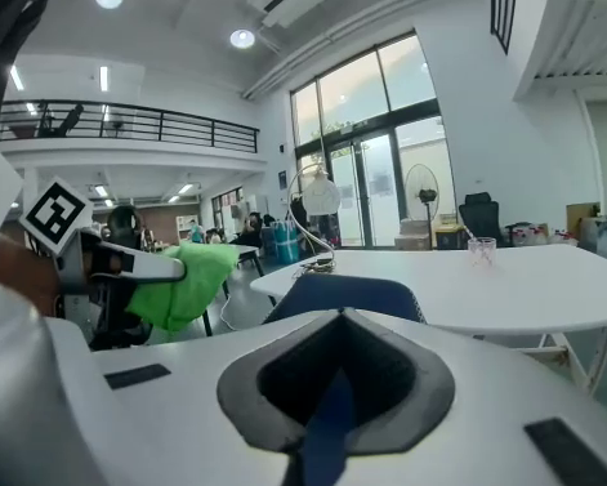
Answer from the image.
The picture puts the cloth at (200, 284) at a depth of 0.8 ft.
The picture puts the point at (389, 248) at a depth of 11.8 ft.
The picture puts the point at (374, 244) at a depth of 12.4 ft.
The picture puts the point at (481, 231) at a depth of 5.8 ft.
